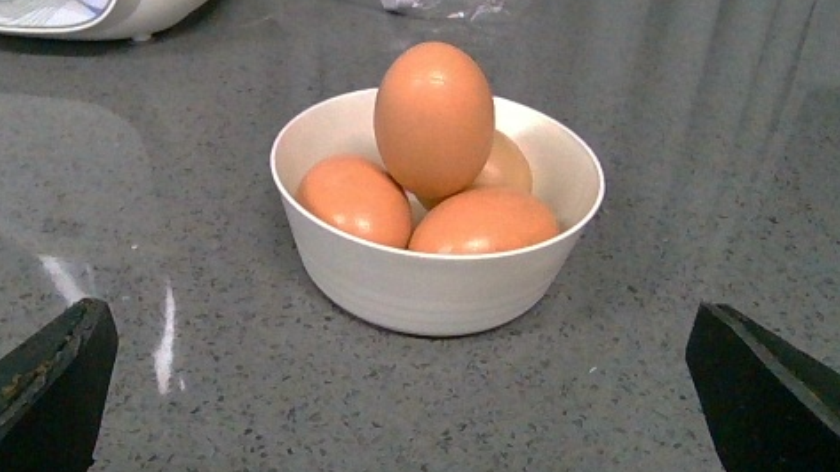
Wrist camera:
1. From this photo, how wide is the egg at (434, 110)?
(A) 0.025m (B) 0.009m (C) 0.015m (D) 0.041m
D
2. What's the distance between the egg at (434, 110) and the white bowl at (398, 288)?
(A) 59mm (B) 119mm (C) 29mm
A
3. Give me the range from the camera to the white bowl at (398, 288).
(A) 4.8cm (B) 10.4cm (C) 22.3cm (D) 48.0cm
C
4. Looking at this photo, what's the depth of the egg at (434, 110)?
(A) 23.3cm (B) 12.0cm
A
